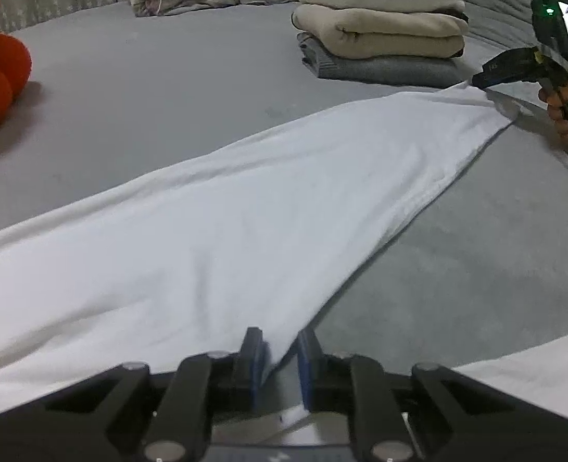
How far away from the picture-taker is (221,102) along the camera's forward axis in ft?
1.192

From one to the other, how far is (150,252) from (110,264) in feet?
0.076

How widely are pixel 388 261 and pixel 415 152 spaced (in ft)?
0.450

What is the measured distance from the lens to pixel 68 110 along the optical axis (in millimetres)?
359

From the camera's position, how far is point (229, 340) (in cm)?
16.3

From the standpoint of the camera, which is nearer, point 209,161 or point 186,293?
point 186,293

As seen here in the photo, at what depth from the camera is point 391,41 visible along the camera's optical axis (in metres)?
0.415

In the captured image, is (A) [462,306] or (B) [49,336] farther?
(A) [462,306]

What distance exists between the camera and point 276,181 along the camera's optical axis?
0.259 m

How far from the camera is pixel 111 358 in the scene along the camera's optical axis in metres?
0.152

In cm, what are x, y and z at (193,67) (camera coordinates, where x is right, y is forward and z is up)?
(-11.3, 45.5, 20.8)

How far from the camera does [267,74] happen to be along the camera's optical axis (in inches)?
17.16

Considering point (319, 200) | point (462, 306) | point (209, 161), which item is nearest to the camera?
point (462, 306)

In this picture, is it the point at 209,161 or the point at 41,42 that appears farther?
the point at 41,42

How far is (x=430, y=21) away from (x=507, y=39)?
0.356 meters

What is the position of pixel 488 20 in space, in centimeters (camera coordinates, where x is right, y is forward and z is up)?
(42.5, 64.7, 44.3)

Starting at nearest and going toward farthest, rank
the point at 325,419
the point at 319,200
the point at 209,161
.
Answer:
the point at 325,419 → the point at 319,200 → the point at 209,161

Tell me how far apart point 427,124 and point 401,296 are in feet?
0.745

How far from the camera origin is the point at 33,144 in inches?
11.92

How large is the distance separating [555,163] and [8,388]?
45.7cm

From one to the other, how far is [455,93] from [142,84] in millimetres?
377

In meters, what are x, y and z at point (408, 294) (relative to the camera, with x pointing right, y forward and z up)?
(0.063, 0.188, -0.032)

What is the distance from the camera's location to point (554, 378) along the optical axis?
0.468 ft
